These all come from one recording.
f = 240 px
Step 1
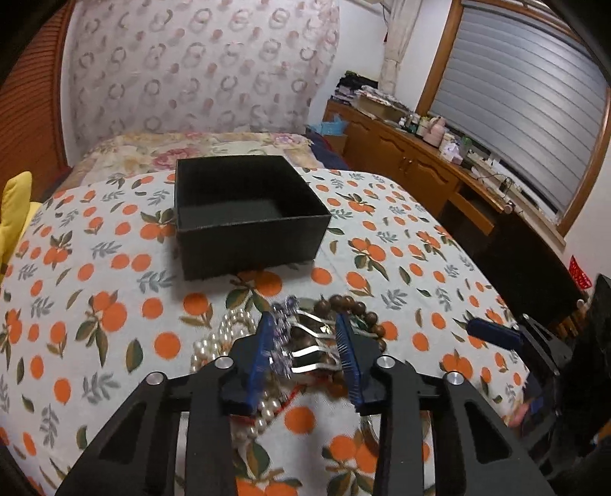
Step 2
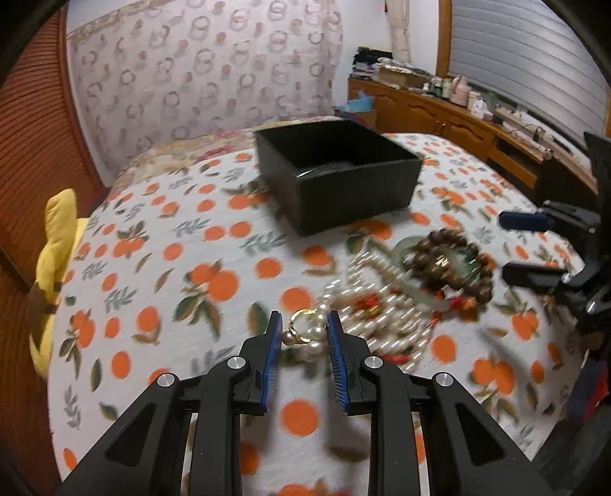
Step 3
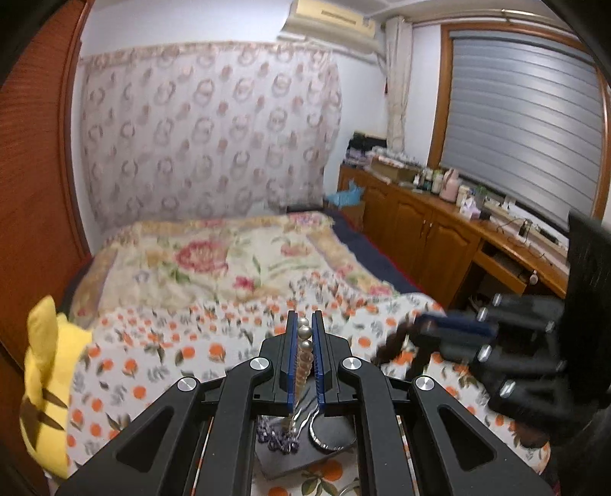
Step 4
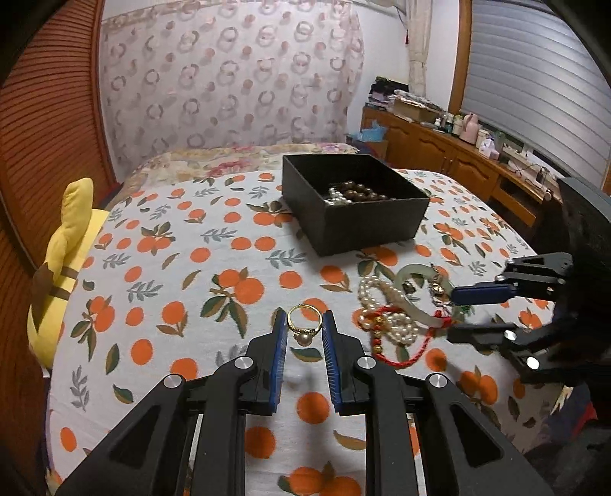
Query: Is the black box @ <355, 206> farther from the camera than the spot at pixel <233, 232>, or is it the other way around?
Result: The spot at pixel <233, 232>
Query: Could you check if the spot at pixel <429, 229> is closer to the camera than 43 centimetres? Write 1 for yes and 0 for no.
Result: 1
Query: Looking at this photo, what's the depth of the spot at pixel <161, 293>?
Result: Approximately 17.4 centimetres
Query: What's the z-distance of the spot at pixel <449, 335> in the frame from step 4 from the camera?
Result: Approximately 14.1 centimetres
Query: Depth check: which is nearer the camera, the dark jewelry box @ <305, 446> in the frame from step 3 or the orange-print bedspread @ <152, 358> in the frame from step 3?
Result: The dark jewelry box
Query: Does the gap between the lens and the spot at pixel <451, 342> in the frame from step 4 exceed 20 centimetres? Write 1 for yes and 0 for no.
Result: 0
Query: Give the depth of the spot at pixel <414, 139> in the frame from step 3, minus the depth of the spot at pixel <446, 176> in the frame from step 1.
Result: 61.8 centimetres
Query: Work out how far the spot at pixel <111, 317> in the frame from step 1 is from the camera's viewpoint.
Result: Approximately 13.6 centimetres
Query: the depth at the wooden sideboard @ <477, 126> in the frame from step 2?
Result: Approximately 92.1 centimetres
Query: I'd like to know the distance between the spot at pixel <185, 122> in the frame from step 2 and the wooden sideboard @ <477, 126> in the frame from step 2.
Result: Approximately 212.9 centimetres
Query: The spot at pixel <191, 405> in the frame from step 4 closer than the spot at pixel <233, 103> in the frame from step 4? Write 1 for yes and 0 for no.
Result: 1
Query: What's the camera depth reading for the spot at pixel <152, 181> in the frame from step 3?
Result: Approximately 154.9 centimetres
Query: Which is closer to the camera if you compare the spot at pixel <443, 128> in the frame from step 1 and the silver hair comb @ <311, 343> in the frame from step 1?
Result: The silver hair comb @ <311, 343> in the frame from step 1
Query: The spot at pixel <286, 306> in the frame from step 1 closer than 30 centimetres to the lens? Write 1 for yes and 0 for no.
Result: 1
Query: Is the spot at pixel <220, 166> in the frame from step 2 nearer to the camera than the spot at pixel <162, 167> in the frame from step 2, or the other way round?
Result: The spot at pixel <220, 166> in the frame from step 2
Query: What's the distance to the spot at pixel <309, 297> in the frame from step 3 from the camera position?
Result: Approximately 73.7 centimetres
